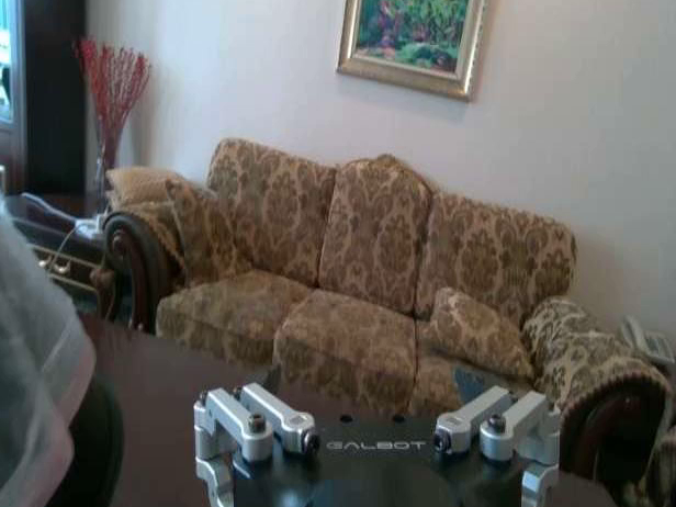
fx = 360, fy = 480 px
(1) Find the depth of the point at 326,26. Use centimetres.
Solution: 216.2 cm.
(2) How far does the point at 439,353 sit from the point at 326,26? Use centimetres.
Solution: 158.8 cm.
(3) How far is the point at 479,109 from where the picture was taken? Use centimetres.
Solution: 204.7 cm.
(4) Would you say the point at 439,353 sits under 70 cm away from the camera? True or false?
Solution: False.
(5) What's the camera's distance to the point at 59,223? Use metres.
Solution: 1.833 m.
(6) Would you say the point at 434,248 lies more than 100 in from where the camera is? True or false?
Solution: False.
